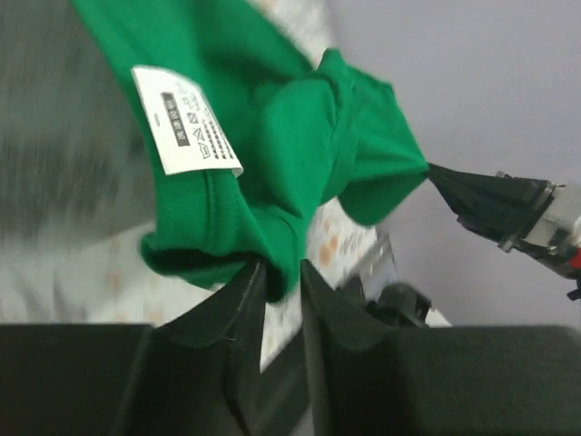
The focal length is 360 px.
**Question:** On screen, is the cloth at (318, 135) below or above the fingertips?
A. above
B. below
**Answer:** A.

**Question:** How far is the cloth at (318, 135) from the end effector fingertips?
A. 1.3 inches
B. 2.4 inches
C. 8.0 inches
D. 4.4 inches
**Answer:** D.

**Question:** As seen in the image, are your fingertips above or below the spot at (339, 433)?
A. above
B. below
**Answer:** A.

